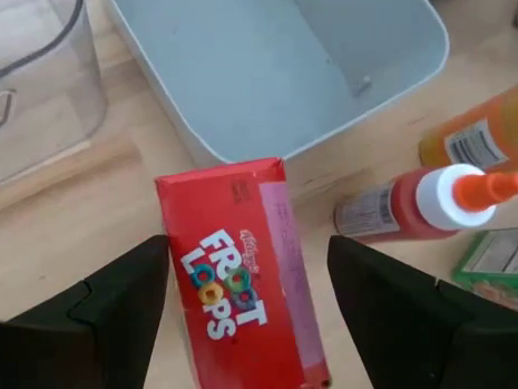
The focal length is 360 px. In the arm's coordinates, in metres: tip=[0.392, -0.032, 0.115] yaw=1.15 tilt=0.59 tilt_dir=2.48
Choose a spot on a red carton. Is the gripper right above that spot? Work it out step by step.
Red carton: pixel (228, 216)
Going straight down, the gripper lands at: (251, 254)
Offset right in the image ≈ -0.009 m
Offset up in the image ≈ 0.009 m
Image right, in the arm's axes = (cos(yaw), sin(yaw)) = (cos(1.15), sin(1.15)) = (0.408, 0.913)
Image up, in the arm's axes = (-sin(yaw), cos(yaw)) = (-0.913, 0.408)
Move = offset right × image right + offset up × image up = -0.009 × (0.408, 0.913) + 0.009 × (-0.913, 0.408) = (-0.012, -0.005) m
New position = tip + move = (0.392, -0.032) + (-0.012, -0.005) = (0.380, -0.037) m
Length of the move = √((-0.012)² + (-0.005)²) = 0.013 m
Lined up (within 0.02 m)? 0.013 < 0.02, so yes
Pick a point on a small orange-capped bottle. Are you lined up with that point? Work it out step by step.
Small orange-capped bottle: pixel (439, 201)
Going straight down, the gripper lands at: (251, 254)
Offset right in the image ≈ 0.087 m
Offset up in the image ≈ 0.024 m
Image right, in the arm's axes = (cos(yaw), sin(yaw)) = (cos(1.15), sin(1.15)) = (0.408, 0.913)
Image up, in the arm's axes = (-sin(yaw), cos(yaw)) = (-0.913, 0.408)
Move = offset right × image right + offset up × image up = 0.087 × (0.408, 0.913) + 0.024 × (-0.913, 0.408) = (0.014, 0.089) m
New position = tip + move = (0.392, -0.032) + (0.014, 0.089) = (0.406, 0.057) m
Length of the move = √(0.014² + 0.089²) = 0.090 m
Lined up (within 0.02 m)? 0.090 ≥ 0.02, so no
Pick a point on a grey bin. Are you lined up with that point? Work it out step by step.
Grey bin: pixel (275, 64)
Going straight down, the gripper lands at: (251, 254)
Offset right in the image ≈ 0.048 m
Offset up in the image ≈ 0.139 m
Image right, in the arm's axes = (cos(yaw), sin(yaw)) = (cos(1.15), sin(1.15)) = (0.408, 0.913)
Image up, in the arm's axes = (-sin(yaw), cos(yaw)) = (-0.913, 0.408)
Move = offset right × image right + offset up × image up = 0.048 × (0.408, 0.913) + 0.139 × (-0.913, 0.408) = (-0.107, 0.101) m
New position = tip + move = (0.392, -0.032) + (-0.107, 0.101) = (0.285, 0.069) m
Length of the move = √((-0.107)² + 0.101²) = 0.147 m
Lined up (within 0.02 m)? 0.147 ≥ 0.02, so no
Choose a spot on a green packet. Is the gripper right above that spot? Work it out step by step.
Green packet: pixel (512, 270)
Going straight down, the gripper lands at: (251, 254)
Offset right in the image ≈ 0.167 m
Offset up in the image ≈ -0.004 m
Image right, in the arm's axes = (cos(yaw), sin(yaw)) = (cos(1.15), sin(1.15)) = (0.408, 0.913)
Image up, in the arm's axes = (-sin(yaw), cos(yaw)) = (-0.913, 0.408)
Move = offset right × image right + offset up × image up = 0.167 × (0.408, 0.913) + (-0.004) × (-0.913, 0.408) = (0.072, 0.151) m
New position = tip + move = (0.392, -0.032) + (0.072, 0.151) = (0.464, 0.119) m
Length of the move = √(0.072² + 0.151²) = 0.167 m
Lined up (within 0.02 m)? 0.167 ≥ 0.02, so no
